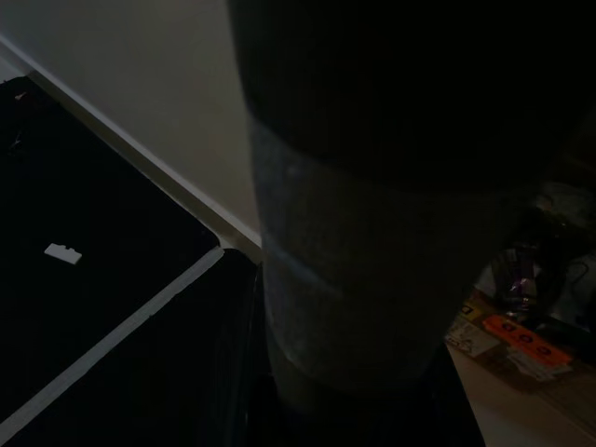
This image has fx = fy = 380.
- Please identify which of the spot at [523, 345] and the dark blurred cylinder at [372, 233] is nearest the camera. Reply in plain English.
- Of the spot at [523, 345] and the dark blurred cylinder at [372, 233], nearest the camera position is the dark blurred cylinder at [372, 233].
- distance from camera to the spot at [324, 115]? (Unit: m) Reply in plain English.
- The spot at [324, 115] is at a depth of 0.078 meters.
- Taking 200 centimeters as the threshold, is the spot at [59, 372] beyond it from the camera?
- No
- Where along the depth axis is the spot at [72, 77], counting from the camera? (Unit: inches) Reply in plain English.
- The z-distance from the camera to the spot at [72, 77] is 34.6 inches.
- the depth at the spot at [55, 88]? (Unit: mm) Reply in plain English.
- Seen from the camera, the spot at [55, 88] lies at a depth of 973 millimeters.
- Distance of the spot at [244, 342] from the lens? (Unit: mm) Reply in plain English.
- In this image, the depth of the spot at [244, 342] is roughly 68 millimeters.
